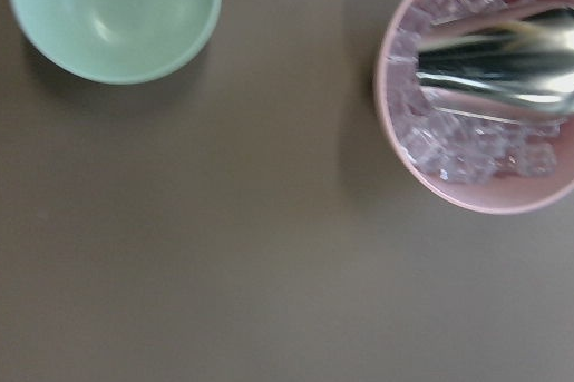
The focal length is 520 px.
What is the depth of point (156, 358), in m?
0.423
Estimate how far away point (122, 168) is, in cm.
41.5
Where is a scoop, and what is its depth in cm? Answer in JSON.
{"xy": [533, 62], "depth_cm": 37.7}
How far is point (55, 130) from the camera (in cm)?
40.3
